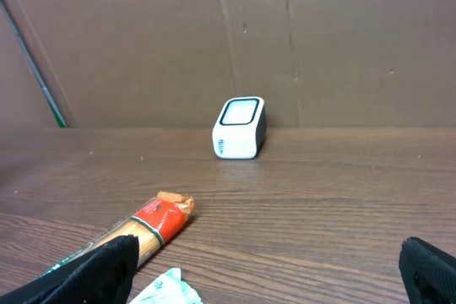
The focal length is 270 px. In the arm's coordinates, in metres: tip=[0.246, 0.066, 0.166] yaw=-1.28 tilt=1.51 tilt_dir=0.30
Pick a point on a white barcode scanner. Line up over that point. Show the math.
White barcode scanner: at (239, 132)
Where the gripper would land: below the picture
Error right in the picture ~ -0.075 m
Error up in the picture ~ 0.406 m
Picture right, in the arm's axes = (cos(yaw), sin(yaw)) = (cos(-1.28), sin(-1.28)) = (0.287, -0.958)
Picture up, in the arm's axes = (-sin(yaw), cos(yaw)) = (0.958, 0.287)
Move = error right * picture right + error up * picture up = -0.075 * (0.287, -0.958) + 0.406 * (0.958, 0.287) = (0.367, 0.188) m
New position = tip + move = (0.246, 0.066) + (0.367, 0.188) = (0.613, 0.254) m
Length of the move = sqrt(0.367**2 + 0.188**2) = 0.412 m
Lined up before the move (within 0.02 m)? 0.412 >= 0.02, so no
